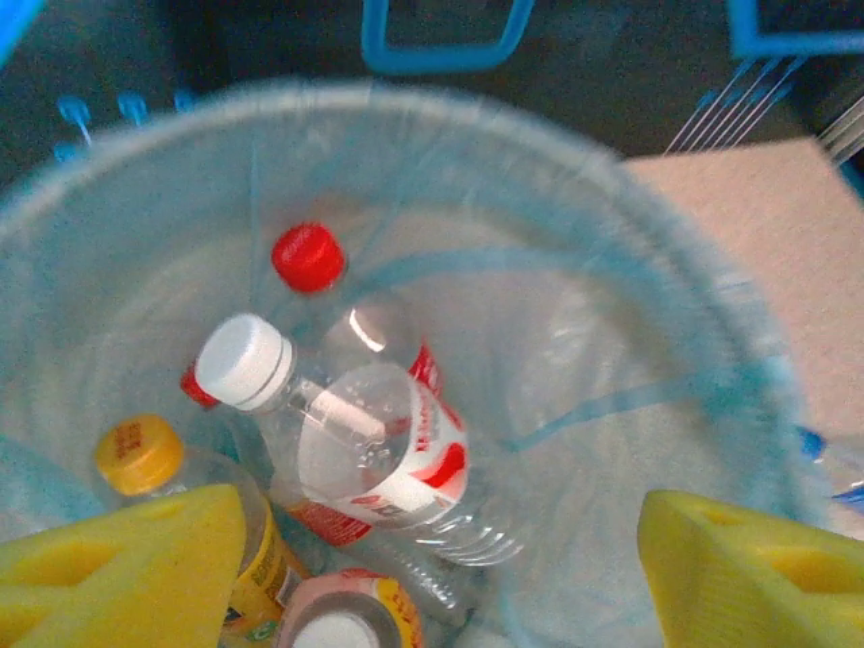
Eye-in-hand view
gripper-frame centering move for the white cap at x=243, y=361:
Left by 6.7 cm, then down by 2.1 cm.
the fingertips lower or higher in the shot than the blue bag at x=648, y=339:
Lower.
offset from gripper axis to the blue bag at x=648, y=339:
Right by 8.2 cm, then down by 2.7 cm.
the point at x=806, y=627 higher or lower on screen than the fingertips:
Lower.
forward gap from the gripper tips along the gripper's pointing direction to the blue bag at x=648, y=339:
11.6 cm.
